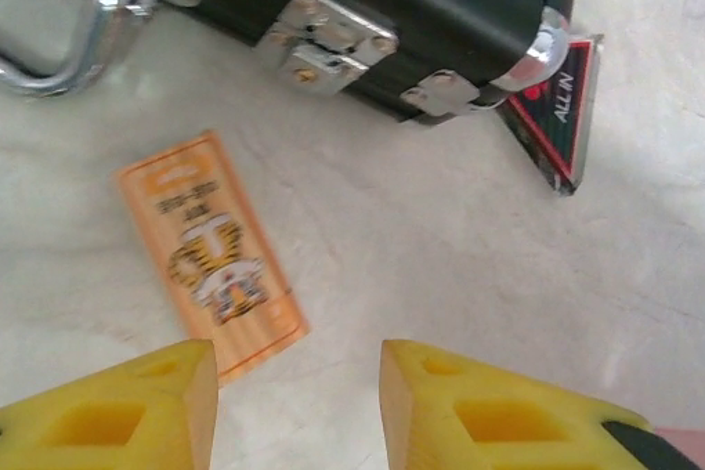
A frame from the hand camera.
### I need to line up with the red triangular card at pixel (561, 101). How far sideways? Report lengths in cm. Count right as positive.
+10.1

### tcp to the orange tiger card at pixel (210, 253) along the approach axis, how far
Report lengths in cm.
4.6

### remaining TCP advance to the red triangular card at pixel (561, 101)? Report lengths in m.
0.125

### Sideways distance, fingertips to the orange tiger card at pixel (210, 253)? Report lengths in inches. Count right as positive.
-0.9

